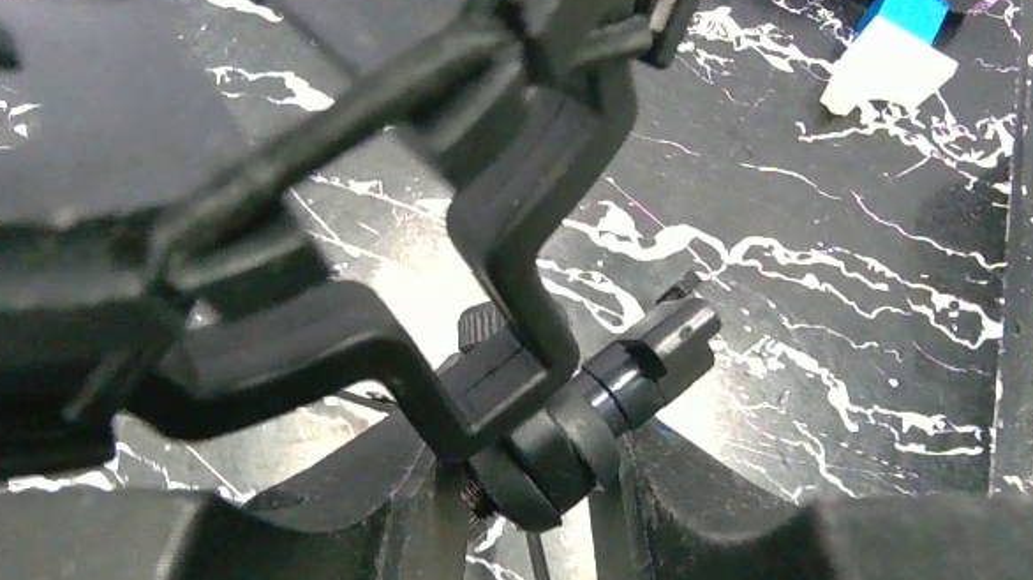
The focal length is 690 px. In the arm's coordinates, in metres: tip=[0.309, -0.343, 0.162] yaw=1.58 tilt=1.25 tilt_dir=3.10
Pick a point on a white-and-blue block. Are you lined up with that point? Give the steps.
White-and-blue block: at (891, 64)
Spot straight below the gripper: (480, 461)
Offset right in the image ≈ 0.199 m
Offset up in the image ≈ 0.197 m
Image right, in the arm's axes = (cos(yaw), sin(yaw)) = (cos(1.58), sin(1.58)) = (-0.009, 1.000)
Image up, in the arm's axes = (-sin(yaw), cos(yaw)) = (-1.000, -0.009)
Move = offset right × image right + offset up × image up = 0.199 × (-0.009, 1.000) + 0.197 × (-1.000, -0.009) = (-0.199, 0.197) m
Goal = tip + move = (0.309, -0.343) + (-0.199, 0.197) = (0.110, -0.146) m
Length of the move = √((-0.199)² + 0.197²) = 0.280 m
Lined up (within 0.02 m)? 0.280 ≥ 0.02, so no
